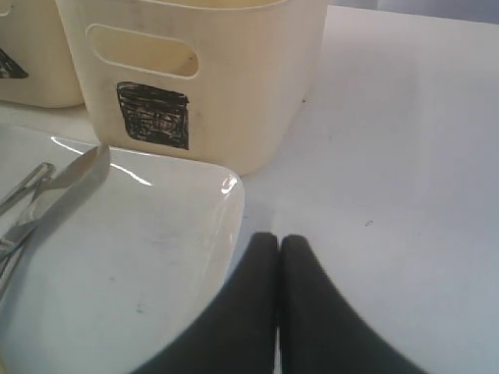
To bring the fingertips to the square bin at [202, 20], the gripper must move 43 mm to the left, 35 mm up and 194 mm forward.
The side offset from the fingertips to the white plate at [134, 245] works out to 94 mm to the left.
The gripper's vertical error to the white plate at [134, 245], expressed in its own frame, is 110 mm down.
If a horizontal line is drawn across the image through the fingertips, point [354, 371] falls below it.
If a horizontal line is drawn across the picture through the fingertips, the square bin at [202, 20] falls above it.
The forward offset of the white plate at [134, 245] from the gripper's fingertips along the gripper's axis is 178 mm.
